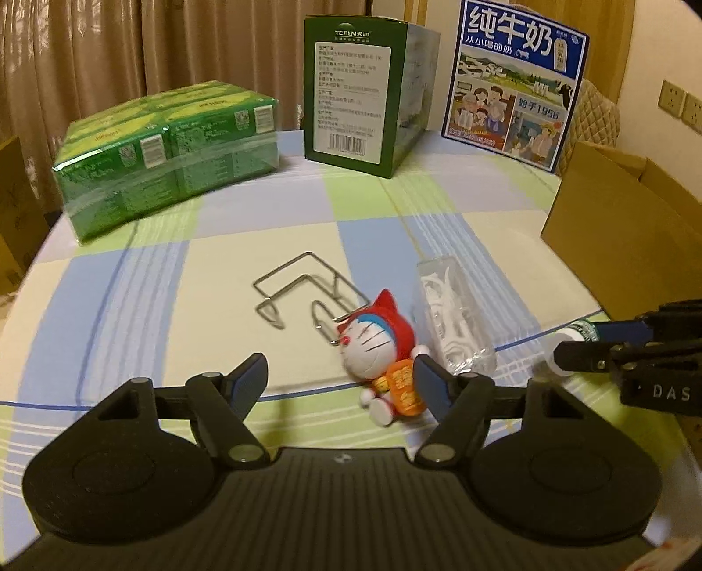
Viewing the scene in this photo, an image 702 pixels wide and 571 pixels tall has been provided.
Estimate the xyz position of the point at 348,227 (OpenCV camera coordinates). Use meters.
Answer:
(0.006, -0.051, 0.322)

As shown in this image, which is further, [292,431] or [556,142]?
[556,142]

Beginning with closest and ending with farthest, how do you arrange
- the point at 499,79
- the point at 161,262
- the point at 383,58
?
the point at 161,262, the point at 383,58, the point at 499,79

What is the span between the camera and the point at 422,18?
0.680m

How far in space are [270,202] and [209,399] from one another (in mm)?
294

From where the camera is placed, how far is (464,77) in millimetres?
459

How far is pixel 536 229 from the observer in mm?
352

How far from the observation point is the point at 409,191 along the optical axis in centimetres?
38.5

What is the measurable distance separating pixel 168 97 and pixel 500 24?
53.4 cm

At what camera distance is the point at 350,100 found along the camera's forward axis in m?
0.352

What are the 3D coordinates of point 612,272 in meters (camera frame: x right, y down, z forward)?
(0.265, -0.007, 0.240)

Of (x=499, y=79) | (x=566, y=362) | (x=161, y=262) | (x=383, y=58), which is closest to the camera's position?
(x=566, y=362)

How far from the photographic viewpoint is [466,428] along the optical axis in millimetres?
69

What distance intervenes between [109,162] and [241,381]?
0.288 m

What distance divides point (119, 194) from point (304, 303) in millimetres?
233

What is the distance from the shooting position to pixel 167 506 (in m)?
0.041

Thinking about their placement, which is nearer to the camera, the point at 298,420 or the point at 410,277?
the point at 298,420

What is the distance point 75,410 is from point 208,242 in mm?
194

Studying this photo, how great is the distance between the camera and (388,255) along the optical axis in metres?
0.295

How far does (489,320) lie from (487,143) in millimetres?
419

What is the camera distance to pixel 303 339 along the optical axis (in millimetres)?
224

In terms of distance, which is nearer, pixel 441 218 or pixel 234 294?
pixel 234 294

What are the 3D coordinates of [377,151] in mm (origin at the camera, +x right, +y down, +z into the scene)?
(43, -159, 385)
